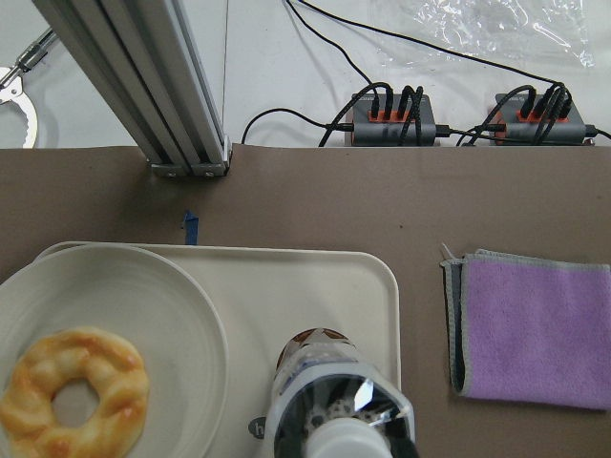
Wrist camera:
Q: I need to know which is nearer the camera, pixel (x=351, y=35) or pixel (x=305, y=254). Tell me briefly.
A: Of pixel (x=351, y=35) and pixel (x=305, y=254), the one in front from the camera's view is pixel (x=305, y=254).
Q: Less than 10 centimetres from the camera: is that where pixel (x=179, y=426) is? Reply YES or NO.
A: NO.
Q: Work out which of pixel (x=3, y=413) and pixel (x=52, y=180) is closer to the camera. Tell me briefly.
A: Measured from the camera, the closer of pixel (x=3, y=413) and pixel (x=52, y=180) is pixel (x=3, y=413).
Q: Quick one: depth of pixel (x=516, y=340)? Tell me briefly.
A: From where the picture was taken, pixel (x=516, y=340) is about 35.5 centimetres away.
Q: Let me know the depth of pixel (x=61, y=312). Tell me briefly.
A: Pixel (x=61, y=312) has a depth from the camera of 35.1 centimetres.
